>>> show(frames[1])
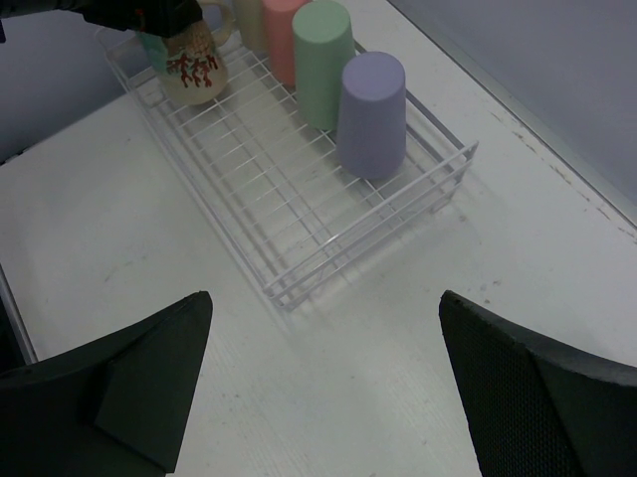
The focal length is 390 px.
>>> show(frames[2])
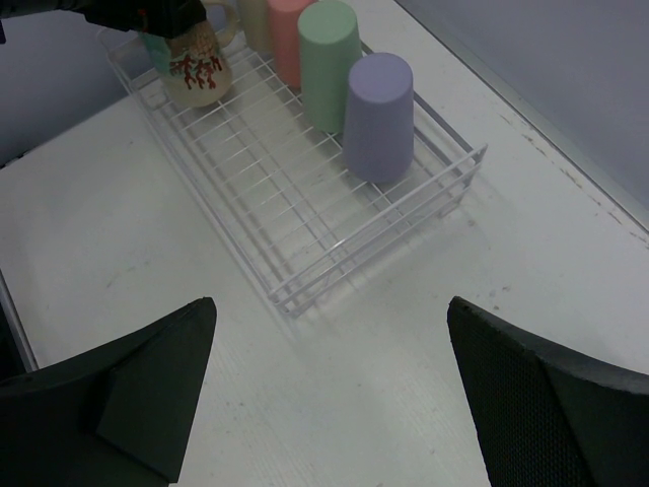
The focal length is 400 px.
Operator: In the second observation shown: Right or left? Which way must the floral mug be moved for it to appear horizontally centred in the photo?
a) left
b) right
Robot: b)
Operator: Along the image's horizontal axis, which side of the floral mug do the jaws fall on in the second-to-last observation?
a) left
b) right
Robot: b)
